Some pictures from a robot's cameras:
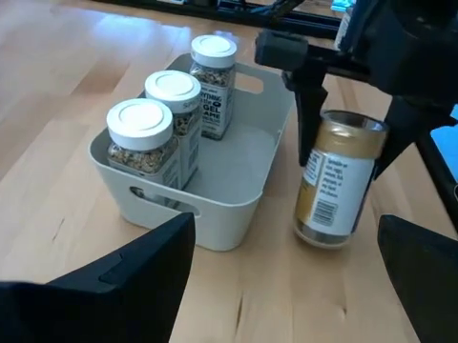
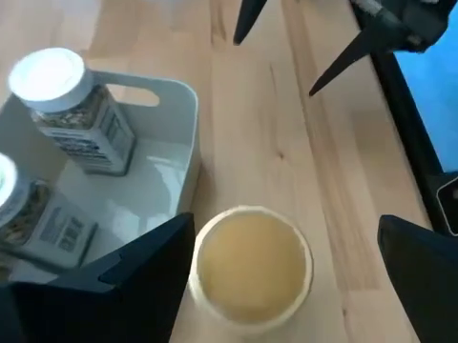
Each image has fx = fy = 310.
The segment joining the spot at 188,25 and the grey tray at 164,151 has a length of 19 cm.
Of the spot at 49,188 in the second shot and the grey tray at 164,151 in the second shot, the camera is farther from the grey tray at 164,151 in the second shot.
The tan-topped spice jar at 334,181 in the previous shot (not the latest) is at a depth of 23 cm.
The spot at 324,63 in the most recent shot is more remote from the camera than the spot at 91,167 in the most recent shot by 8 cm.
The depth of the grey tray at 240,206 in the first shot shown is 22 cm.
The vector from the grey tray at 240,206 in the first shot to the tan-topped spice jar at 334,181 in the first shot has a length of 8 cm.
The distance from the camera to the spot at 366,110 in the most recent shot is 32 cm.
